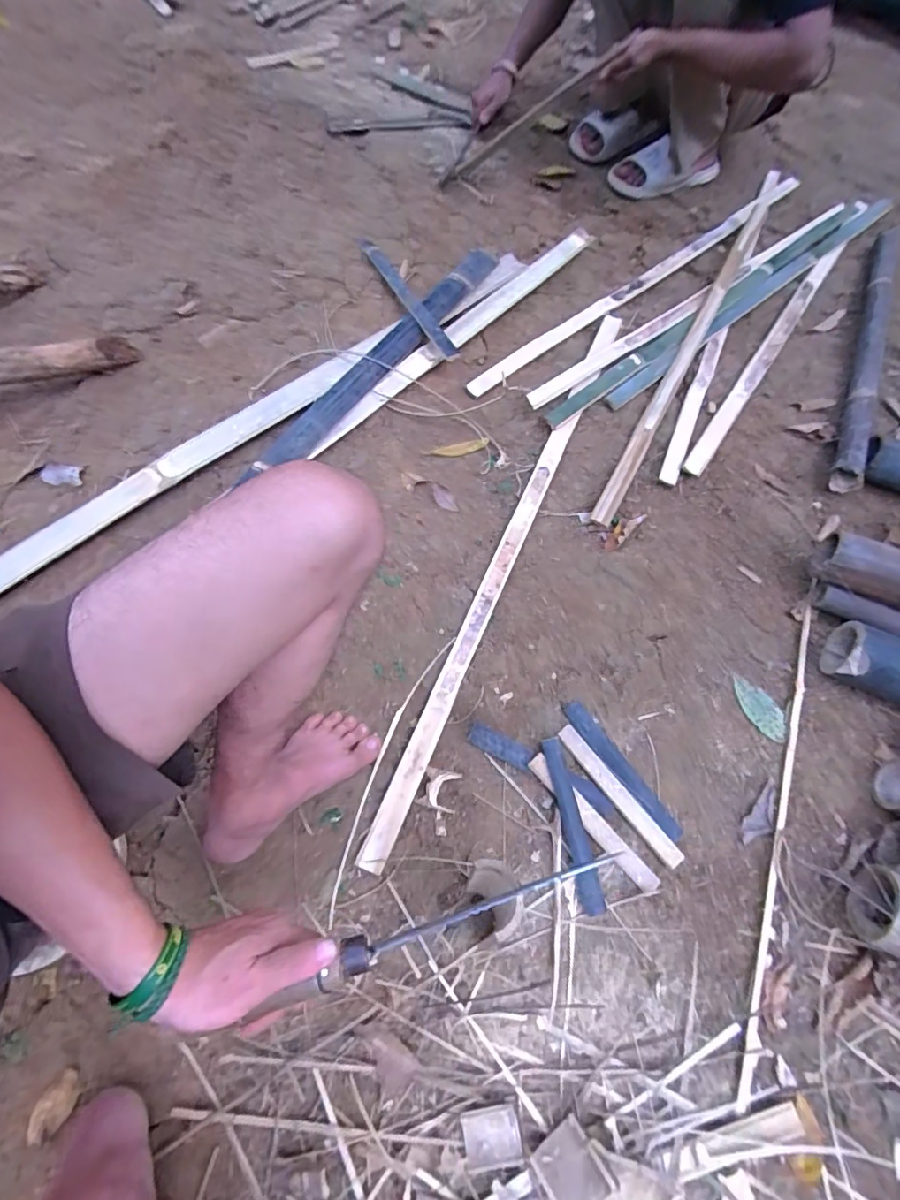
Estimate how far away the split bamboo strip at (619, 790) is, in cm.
67.4
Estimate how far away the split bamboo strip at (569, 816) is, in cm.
65.7
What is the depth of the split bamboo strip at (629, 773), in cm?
68.6
